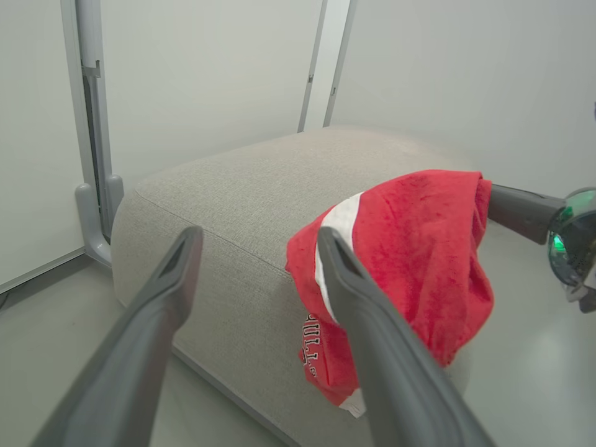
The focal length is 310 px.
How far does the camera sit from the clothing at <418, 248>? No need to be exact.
20 centimeters
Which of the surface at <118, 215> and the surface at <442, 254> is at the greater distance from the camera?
the surface at <118, 215>
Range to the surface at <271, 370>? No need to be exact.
37 centimeters
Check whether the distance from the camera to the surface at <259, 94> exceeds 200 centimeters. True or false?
false
